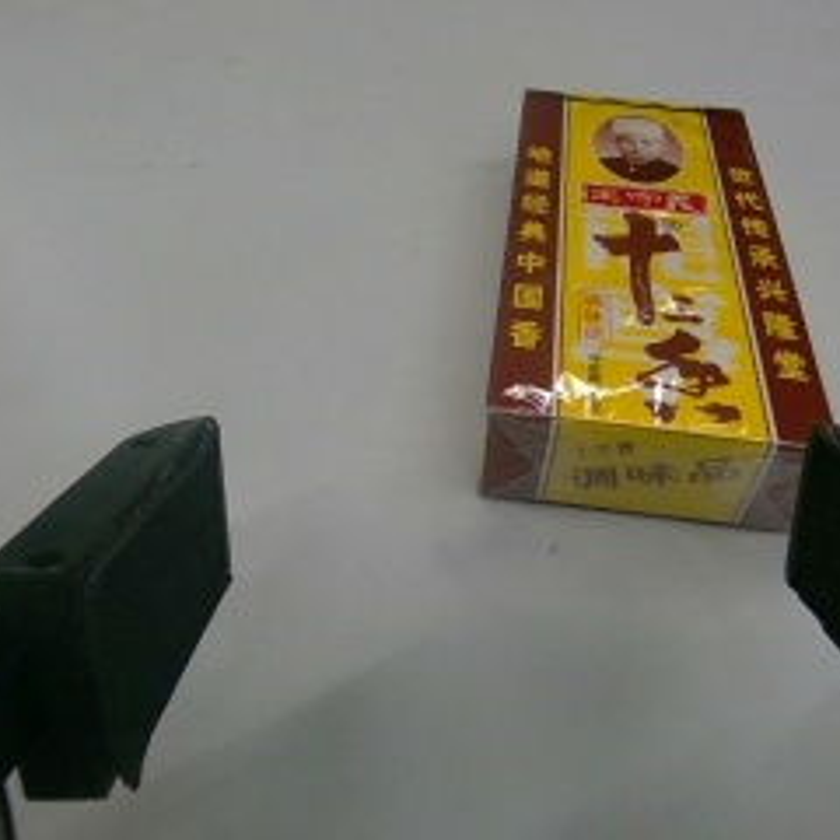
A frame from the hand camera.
Determine whether the yellow-and-maroon box at (659,407) is wider than 4 inches.
Options: Yes | No
Answer: No
Compute the depth of the yellow-and-maroon box at (659,407) in camera coordinates.
Options: 5.0 inches | 2.8 inches
Answer: 5.0 inches
